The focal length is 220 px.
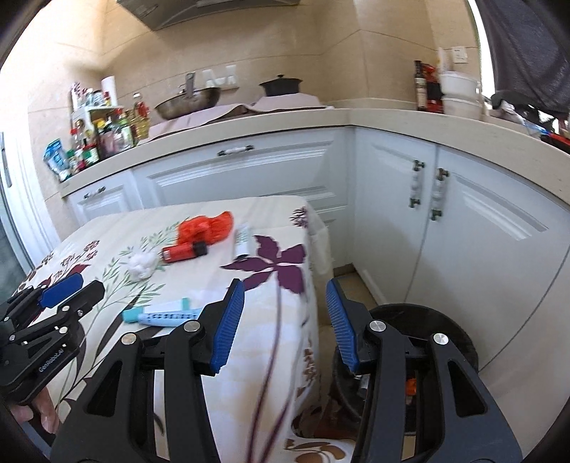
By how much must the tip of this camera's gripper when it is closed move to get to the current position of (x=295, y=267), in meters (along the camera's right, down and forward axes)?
(0.011, 0.010, 0.137)

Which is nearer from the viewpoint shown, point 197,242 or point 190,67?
point 197,242

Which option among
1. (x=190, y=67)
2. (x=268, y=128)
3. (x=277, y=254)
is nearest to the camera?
(x=277, y=254)

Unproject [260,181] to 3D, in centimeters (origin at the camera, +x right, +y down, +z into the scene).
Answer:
(-8.7, -16.8, 74.9)

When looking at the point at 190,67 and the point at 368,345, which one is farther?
the point at 190,67

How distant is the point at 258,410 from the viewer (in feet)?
0.399

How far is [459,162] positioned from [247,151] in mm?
616

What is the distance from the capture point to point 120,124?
2.333 ft

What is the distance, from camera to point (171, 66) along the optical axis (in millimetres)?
870

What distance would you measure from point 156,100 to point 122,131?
42.6 cm

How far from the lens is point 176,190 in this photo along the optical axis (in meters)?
0.703

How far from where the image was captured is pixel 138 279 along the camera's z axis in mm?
270

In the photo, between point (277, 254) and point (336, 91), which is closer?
point (277, 254)

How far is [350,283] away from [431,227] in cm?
60.2

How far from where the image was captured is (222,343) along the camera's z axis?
0.077 metres

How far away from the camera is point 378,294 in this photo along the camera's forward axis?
788 mm

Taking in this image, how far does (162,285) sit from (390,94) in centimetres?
99.1

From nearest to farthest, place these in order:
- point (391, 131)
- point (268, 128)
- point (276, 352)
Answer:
point (276, 352) → point (391, 131) → point (268, 128)

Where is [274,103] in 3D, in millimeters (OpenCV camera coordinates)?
(-44, -478, 734)

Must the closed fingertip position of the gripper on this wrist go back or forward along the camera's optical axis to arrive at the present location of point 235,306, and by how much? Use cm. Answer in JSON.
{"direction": "back", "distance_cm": 2.4}

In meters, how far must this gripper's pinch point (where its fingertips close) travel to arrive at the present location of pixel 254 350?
0.086

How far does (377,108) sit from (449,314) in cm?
77.1

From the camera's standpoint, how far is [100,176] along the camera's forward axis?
1.918ft

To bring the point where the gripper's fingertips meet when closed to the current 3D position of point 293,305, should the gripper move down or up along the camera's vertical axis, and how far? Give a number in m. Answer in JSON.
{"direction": "down", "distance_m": 0.040}

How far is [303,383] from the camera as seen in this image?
156 mm

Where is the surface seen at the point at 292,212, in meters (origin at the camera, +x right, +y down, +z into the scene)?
(0.012, -0.032, 0.399)

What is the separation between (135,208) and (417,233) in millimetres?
936
